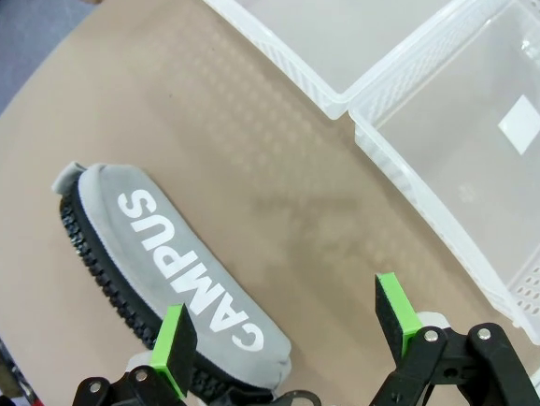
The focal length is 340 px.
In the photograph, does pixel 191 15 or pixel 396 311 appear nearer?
pixel 396 311

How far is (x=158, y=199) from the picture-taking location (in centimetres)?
26.0

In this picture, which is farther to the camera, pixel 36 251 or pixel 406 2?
pixel 36 251

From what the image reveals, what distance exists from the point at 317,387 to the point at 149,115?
276 millimetres

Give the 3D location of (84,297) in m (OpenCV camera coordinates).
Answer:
(-0.176, 0.089, 0.281)

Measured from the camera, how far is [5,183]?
0.303 metres

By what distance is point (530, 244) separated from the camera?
23.6 centimetres

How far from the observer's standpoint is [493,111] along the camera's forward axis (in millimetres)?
247

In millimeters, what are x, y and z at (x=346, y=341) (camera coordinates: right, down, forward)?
(61, 111, 253)

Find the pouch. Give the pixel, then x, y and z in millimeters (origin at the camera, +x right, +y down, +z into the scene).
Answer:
(174, 283), at (-66, 55, 222)

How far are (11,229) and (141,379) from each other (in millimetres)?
317

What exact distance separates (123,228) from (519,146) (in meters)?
0.328

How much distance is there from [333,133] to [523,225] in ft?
0.620

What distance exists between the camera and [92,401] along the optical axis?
3.23 inches

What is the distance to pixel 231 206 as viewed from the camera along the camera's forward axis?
0.271 metres

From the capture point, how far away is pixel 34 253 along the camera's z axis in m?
0.292

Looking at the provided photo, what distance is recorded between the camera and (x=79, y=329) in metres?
0.280

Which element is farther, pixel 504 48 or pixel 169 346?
pixel 504 48
